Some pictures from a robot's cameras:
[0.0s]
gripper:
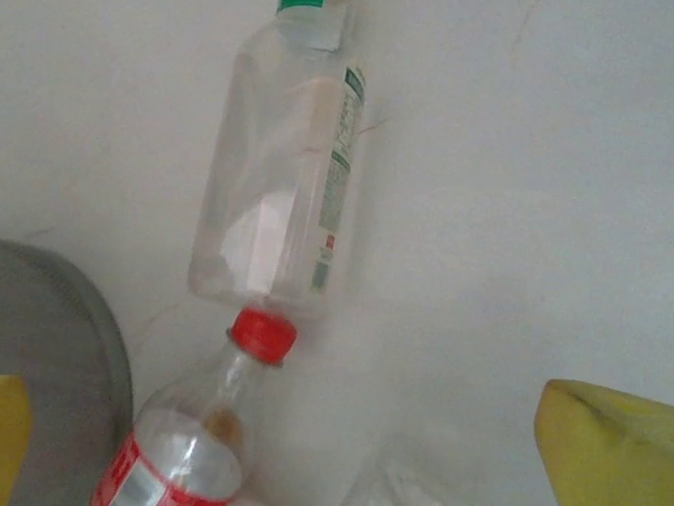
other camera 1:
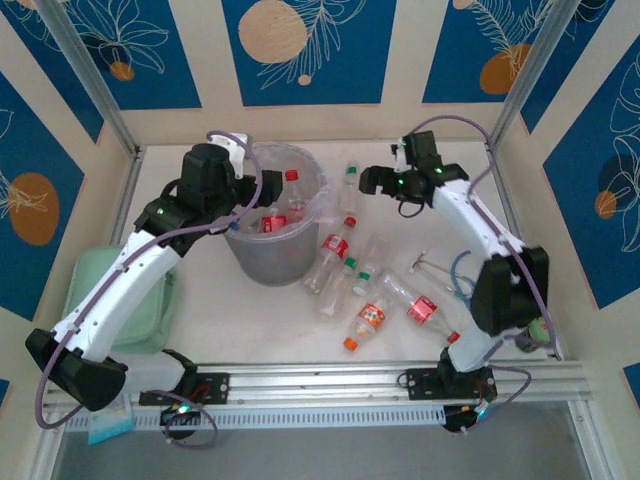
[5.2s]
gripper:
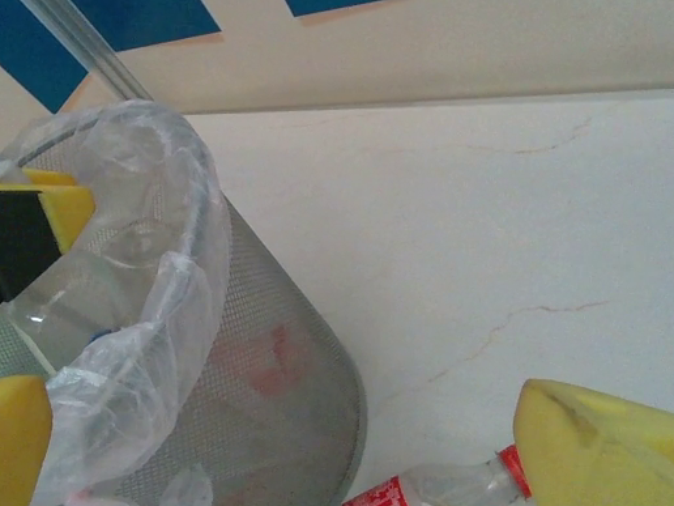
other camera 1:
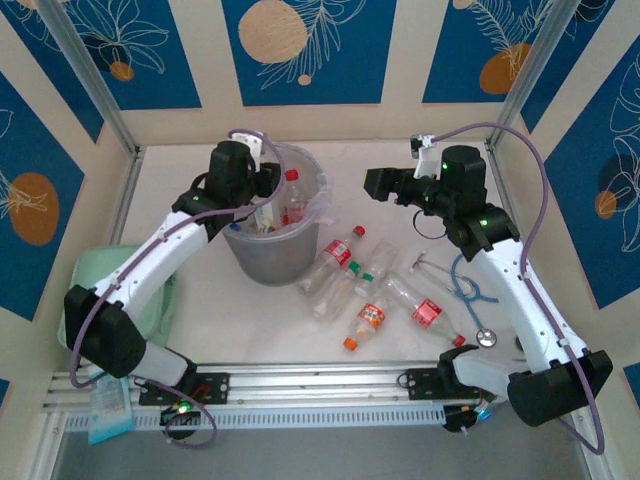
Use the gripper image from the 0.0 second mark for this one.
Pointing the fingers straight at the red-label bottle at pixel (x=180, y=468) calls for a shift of 4.6 centimeters to the left and 13.4 centimeters down.
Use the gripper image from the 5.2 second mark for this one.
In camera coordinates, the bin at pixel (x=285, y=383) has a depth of 31.3 centimeters.
